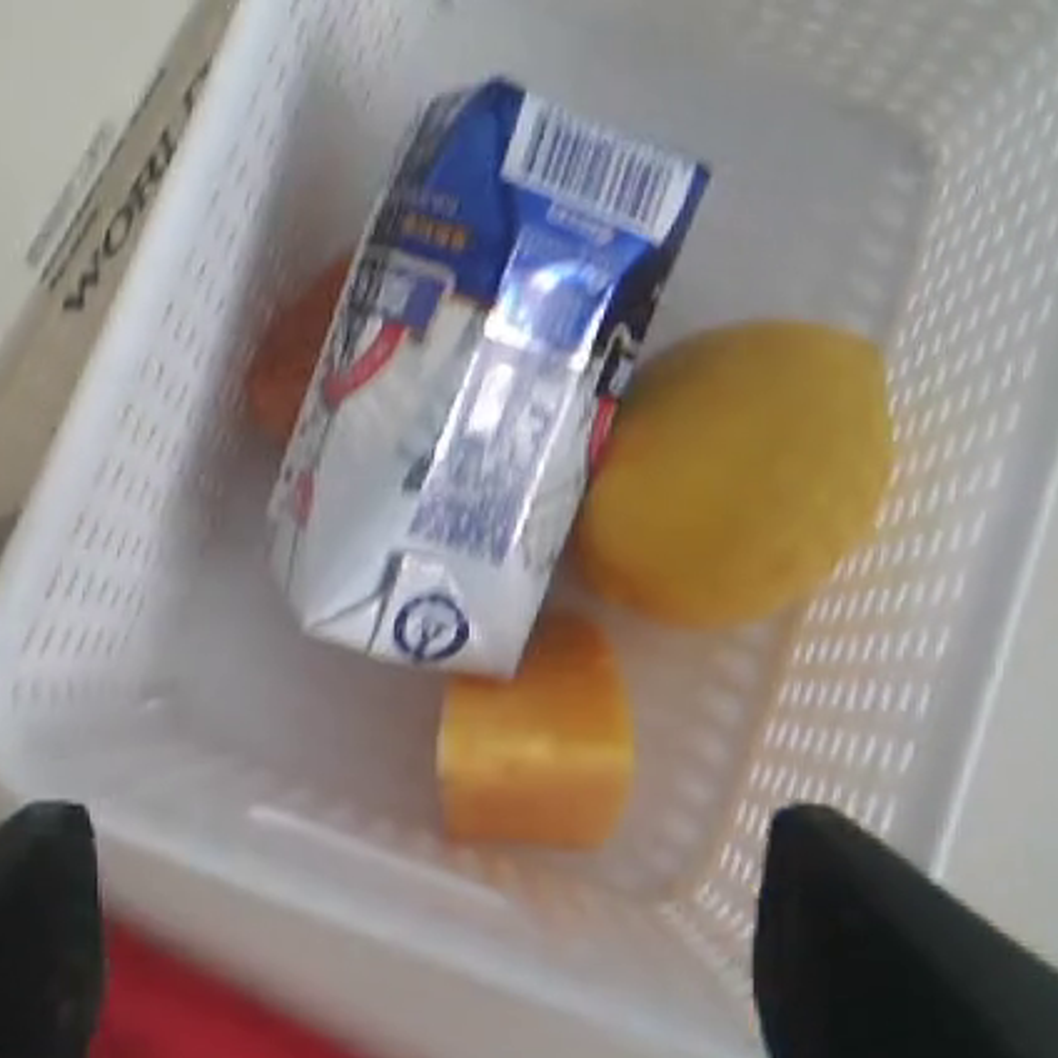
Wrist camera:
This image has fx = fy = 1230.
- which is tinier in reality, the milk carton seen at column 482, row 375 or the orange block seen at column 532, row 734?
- the orange block
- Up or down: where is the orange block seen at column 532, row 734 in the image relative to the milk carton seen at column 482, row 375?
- down
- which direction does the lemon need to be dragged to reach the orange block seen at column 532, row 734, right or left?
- left
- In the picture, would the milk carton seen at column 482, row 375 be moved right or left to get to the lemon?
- right
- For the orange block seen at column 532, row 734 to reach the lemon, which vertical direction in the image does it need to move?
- up
